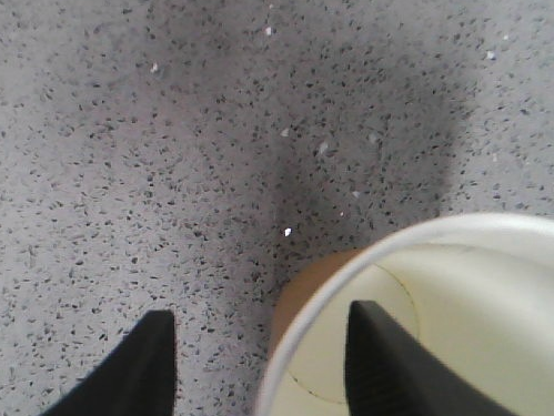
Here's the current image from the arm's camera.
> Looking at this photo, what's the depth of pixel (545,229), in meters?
That's 0.104 meters.
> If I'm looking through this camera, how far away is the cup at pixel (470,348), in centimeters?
I'd estimate 18.1 centimeters.
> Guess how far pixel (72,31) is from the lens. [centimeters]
Looks like 22.2 centimeters.
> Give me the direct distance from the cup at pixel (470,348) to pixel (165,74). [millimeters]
My estimate is 153 millimeters.
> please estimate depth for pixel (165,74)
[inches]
Approximately 8.8 inches.
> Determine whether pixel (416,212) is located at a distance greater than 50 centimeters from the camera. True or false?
False.
